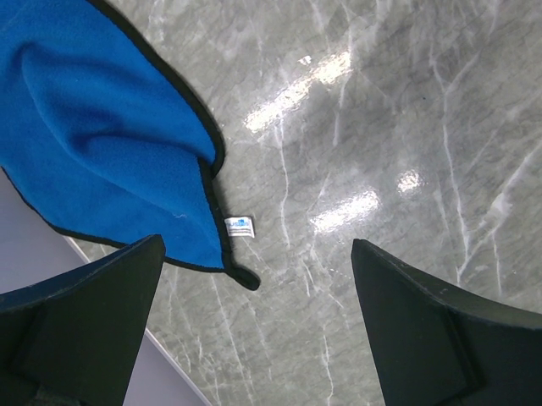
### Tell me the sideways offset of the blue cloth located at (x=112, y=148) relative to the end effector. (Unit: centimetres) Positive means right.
-12.8

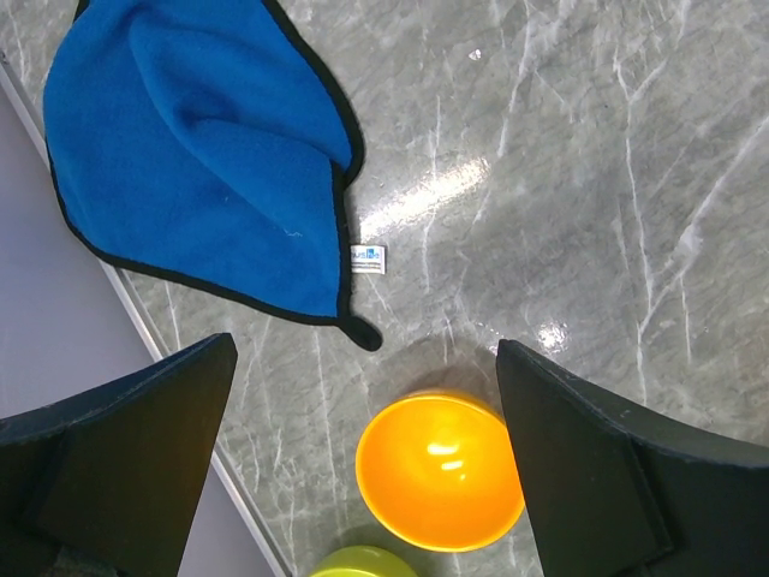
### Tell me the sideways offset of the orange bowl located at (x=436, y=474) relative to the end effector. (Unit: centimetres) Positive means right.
4.5

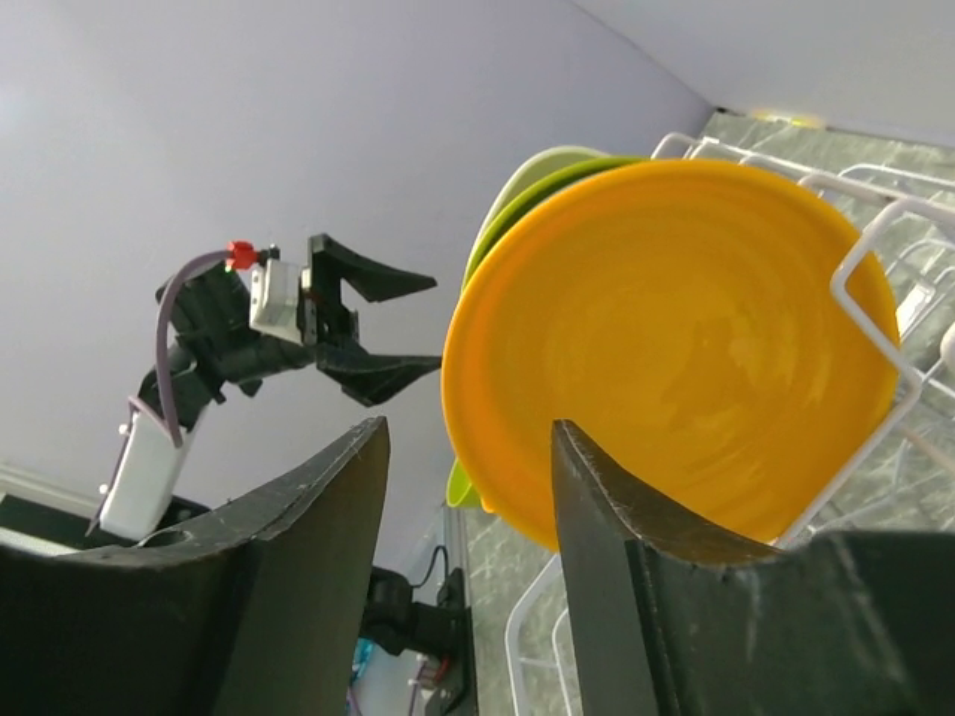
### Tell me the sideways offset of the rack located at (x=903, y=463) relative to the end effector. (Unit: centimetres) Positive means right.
25.4

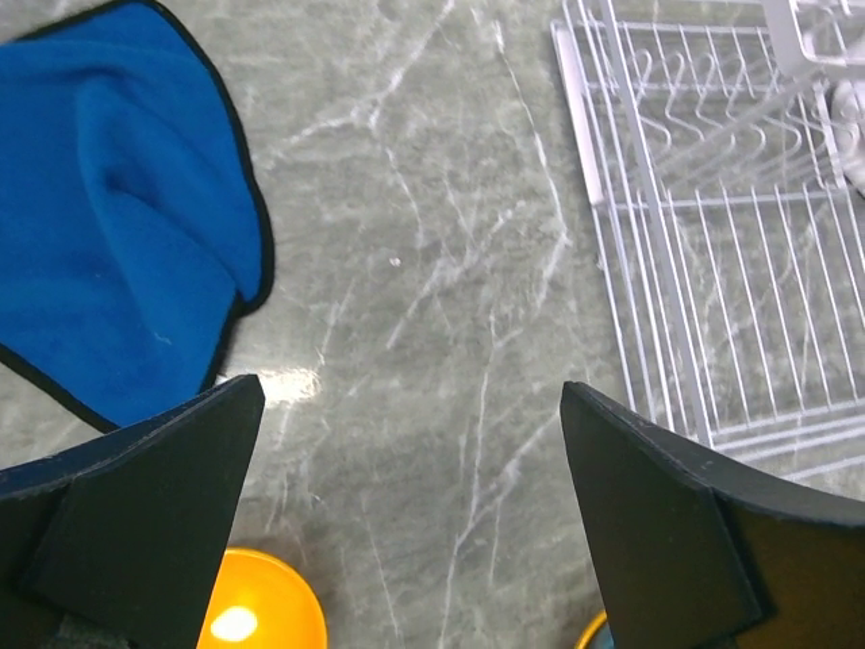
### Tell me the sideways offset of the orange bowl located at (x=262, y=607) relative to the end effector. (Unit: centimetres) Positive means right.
-9.8

